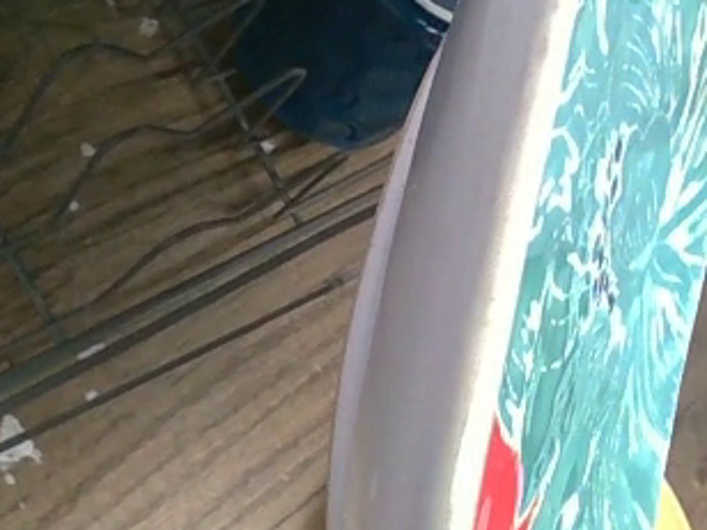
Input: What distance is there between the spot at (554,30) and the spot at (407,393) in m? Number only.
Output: 0.031
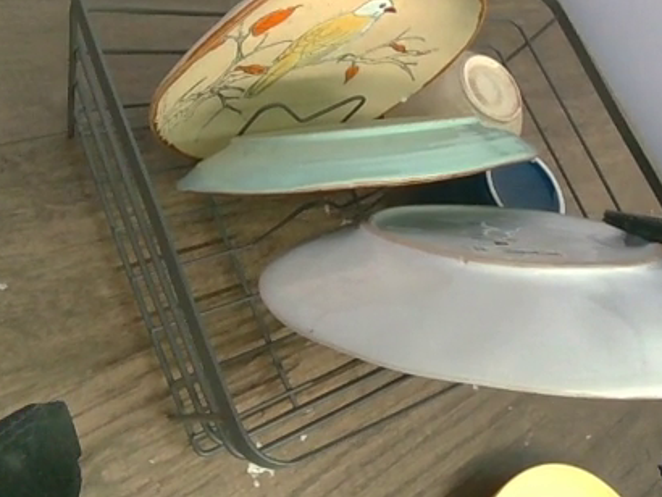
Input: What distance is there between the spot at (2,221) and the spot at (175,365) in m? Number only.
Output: 0.118
